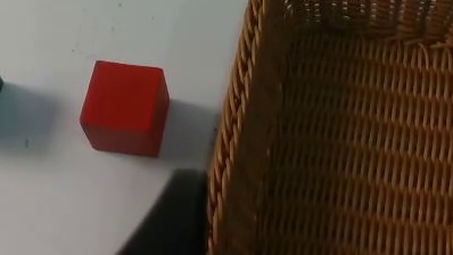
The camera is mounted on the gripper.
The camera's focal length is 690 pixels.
please estimate depth for the red cube located at <124, 107>
Give it in cm. Roughly is fine. Digits only.
48
Find the true width of the red cube located at <124, 107>. Give it in cm. Roughly is fine. Digits only.
6
Distance of the basket located at <238, 116> relative to the red cube located at <124, 107>? Give it in cm. Roughly is fine. Digits only.
8
Looking at this photo, what's the depth of the basket located at <238, 116>? Give it in cm. Roughly is fine. Digits only.
46
